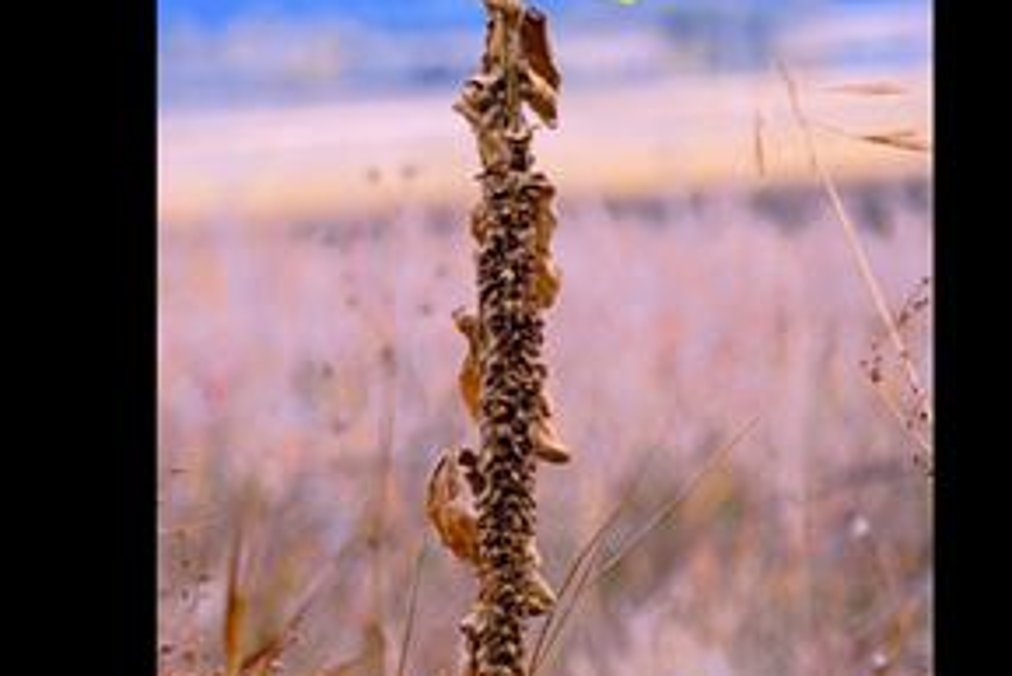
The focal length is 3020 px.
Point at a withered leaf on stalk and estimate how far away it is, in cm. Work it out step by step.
Pixel: (470, 366)
Edges: (463, 309), (477, 422)
Apparent size = sqrt((477 - 463)^2 + (422 - 309)^2) = 114 px
Physical size: about 5.6 cm
Distance = focal length * physical size / apparent size = 3020 * 5.6 / 114 = 148.4 cm
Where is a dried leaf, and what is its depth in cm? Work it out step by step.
Pixel: (449, 513)
Edges: (442, 453), (467, 562)
Apparent size = sqrt((467 - 442)^2 + (562 - 453)^2) = 112 px
Physical size: about 5.5 cm
Distance = focal length * physical size / apparent size = 3020 * 5.5 / 112 = 148.3 cm
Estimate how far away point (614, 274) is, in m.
1.53
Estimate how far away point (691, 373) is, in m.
1.55
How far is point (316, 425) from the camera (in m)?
1.54
